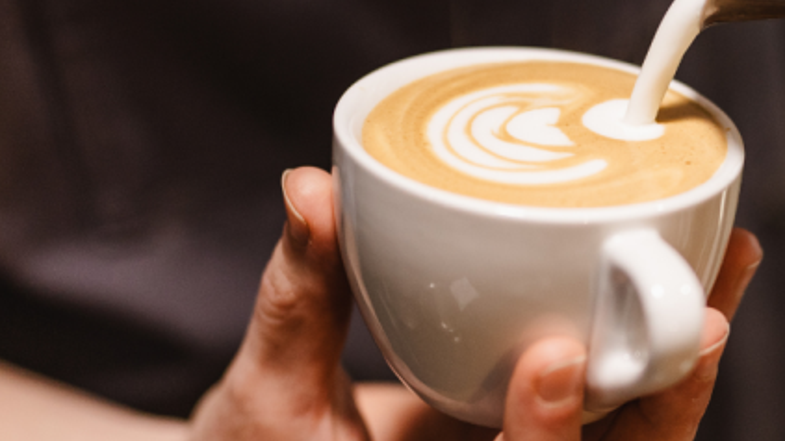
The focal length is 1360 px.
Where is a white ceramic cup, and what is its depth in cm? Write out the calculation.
Pixel: (524, 265)
Edge pixels: (342, 225), (702, 302)
Apparent size = √((702 − 342)² + (302 − 225)²) = 368 px
True size ≈ 7.9 cm
Depth = focal length × true size / apparent size = 1360 × 7.9 / 368 = 29.2 cm
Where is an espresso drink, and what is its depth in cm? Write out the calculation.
Pixel: (542, 136)
Edge pixels: (368, 125), (724, 151)
Apparent size = √((724 − 368)² + (151 − 125)²) = 357 px
True size ≈ 8.8 cm
Depth = focal length × true size / apparent size = 1360 × 8.8 / 357 = 33.5 cm
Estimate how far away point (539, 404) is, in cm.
28.2
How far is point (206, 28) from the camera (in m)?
0.456
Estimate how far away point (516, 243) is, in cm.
28.6
